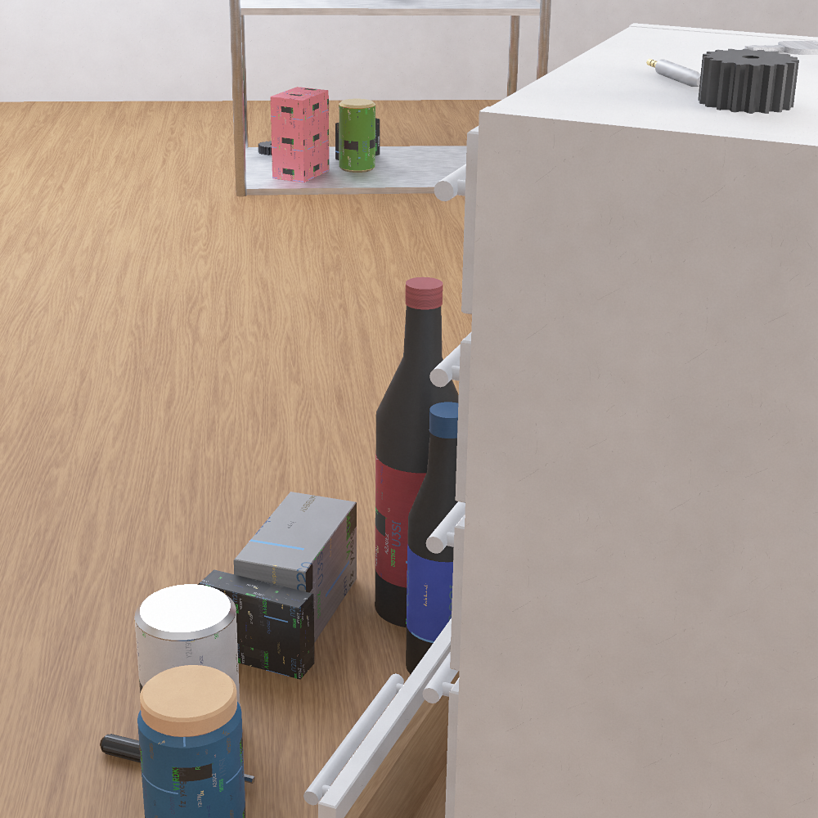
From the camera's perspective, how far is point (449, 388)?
1.160 metres

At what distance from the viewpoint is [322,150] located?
2548mm

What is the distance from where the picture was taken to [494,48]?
318.5 cm

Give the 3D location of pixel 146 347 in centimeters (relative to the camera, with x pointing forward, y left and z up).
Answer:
(181.2, 33.5, 7.9)

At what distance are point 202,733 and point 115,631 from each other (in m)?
0.321

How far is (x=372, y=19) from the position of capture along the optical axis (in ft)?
10.283

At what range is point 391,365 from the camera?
177.0 cm

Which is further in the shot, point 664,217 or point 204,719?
point 204,719

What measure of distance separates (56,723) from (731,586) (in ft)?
2.021

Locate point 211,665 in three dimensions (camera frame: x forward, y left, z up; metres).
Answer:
(1.030, 0.143, -0.186)

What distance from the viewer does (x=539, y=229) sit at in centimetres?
64.8

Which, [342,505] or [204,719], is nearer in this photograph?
[204,719]

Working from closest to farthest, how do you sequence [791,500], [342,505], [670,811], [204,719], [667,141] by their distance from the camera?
[667,141] → [791,500] → [670,811] → [204,719] → [342,505]

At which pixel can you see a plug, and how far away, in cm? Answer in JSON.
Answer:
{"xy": [676, 72], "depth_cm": 70.5}

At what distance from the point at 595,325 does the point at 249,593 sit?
1.853ft

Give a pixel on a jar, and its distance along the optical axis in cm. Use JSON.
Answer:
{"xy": [191, 745], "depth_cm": 91.3}

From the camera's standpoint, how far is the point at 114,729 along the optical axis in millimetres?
1089

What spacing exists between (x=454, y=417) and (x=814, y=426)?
459 mm

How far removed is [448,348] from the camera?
5.989 feet
